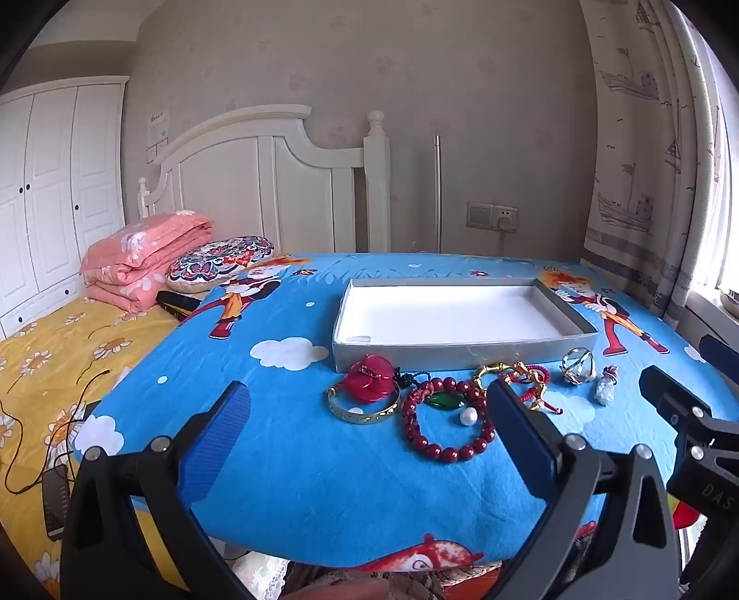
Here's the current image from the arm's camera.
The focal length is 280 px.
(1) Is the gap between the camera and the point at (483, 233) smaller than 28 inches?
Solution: No.
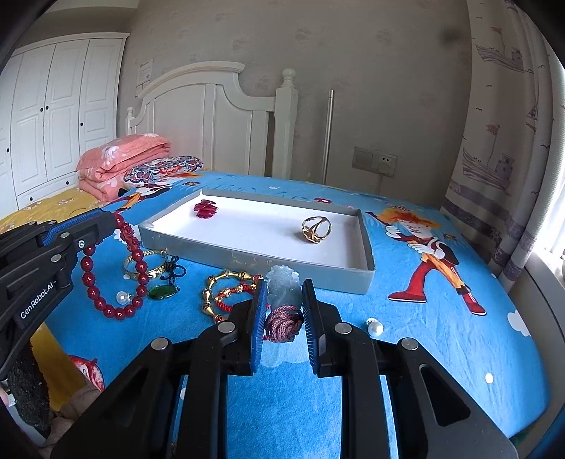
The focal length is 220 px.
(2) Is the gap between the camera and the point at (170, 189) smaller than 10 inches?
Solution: No.
